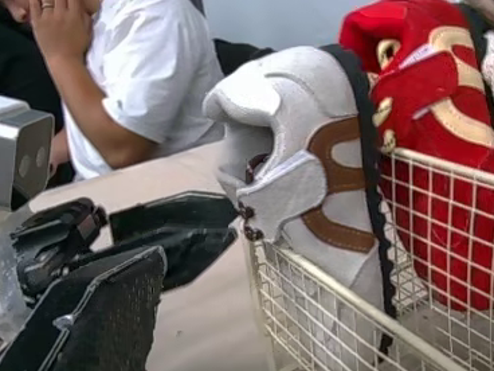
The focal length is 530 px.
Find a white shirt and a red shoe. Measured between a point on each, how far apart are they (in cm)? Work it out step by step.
White shirt: at (151, 54), depth ≈ 84.8 cm
Red shoe: at (414, 40), depth ≈ 23.9 cm
Gap in the image plane ≈ 35.3 cm
Depth gap = 84.8 - 23.9 = 60.9 cm
Straight-line distance = √(gap in the image plane² + depth gap²) = √(35.3² + 60.9²) = 70.4 cm
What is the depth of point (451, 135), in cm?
23.9
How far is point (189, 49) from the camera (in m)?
0.871
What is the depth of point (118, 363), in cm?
7.7
